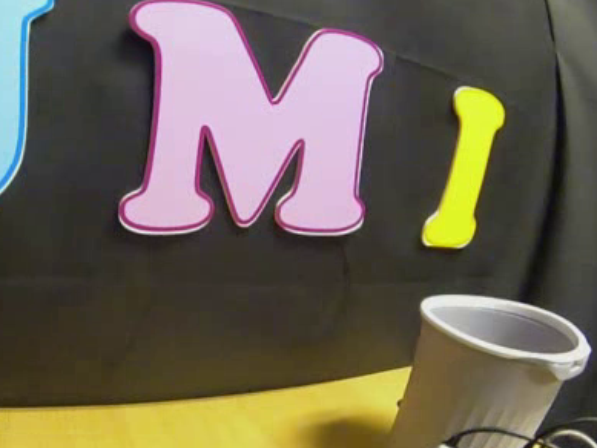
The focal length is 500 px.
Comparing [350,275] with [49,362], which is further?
[350,275]

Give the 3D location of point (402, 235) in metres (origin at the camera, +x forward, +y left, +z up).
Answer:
(0.765, -0.168, -0.016)

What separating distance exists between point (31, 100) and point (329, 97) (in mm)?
362

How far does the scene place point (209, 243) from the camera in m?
0.585

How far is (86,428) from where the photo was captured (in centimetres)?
56.0

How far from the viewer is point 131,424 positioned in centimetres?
60.0

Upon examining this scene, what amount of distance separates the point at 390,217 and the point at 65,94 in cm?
49.2

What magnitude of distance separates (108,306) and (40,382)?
0.154m

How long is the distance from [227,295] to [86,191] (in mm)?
244

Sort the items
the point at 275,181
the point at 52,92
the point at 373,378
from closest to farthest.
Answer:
1. the point at 52,92
2. the point at 275,181
3. the point at 373,378

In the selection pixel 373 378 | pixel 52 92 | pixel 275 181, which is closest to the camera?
pixel 52 92

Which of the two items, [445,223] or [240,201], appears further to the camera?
[445,223]

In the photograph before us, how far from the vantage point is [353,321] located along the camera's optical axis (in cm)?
77.3

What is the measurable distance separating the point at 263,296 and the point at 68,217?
293mm

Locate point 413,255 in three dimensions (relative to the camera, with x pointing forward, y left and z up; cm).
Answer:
(79.6, -19.5, -5.1)

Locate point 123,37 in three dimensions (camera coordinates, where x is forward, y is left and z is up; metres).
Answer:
(0.454, 0.158, 0.221)

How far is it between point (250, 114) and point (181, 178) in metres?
0.119

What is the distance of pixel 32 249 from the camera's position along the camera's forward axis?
18.22 inches

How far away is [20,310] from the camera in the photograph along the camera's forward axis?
0.479 m

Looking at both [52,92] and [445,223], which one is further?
[445,223]

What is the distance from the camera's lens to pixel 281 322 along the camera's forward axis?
69.3 cm

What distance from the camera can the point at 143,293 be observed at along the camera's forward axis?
559 mm

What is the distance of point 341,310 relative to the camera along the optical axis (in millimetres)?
748
